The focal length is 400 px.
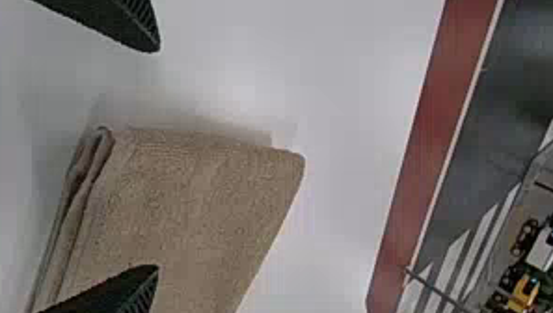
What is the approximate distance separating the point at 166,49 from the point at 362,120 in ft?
0.783

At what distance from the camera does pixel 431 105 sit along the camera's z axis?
2544 millimetres

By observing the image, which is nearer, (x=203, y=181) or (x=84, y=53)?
(x=84, y=53)

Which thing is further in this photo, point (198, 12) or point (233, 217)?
point (233, 217)

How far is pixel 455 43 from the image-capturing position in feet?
7.833

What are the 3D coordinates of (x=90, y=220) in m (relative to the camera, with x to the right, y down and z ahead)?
(-0.106, 0.037, 0.246)

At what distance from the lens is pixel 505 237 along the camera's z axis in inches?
234.16

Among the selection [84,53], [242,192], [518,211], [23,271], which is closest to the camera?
[84,53]

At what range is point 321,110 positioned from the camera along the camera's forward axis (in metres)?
0.378

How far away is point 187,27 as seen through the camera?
25.6cm

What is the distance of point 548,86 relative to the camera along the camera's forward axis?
4.246 m

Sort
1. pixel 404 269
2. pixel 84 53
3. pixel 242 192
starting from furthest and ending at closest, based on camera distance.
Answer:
pixel 404 269 → pixel 242 192 → pixel 84 53

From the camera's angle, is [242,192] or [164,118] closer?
[164,118]

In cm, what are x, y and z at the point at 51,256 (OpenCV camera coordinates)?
(-13.4, 6.0, 25.6)

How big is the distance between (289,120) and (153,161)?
0.453 ft

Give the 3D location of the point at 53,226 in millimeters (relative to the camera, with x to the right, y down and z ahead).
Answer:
(-132, 42, 256)

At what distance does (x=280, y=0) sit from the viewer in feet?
0.961

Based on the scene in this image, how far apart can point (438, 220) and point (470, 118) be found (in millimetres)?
975

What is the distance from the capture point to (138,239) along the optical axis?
0.272 meters

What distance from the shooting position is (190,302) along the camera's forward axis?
0.333 metres

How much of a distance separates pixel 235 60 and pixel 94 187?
0.405ft

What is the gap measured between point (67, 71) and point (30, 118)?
3.0 cm

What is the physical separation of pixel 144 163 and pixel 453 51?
256.5 centimetres
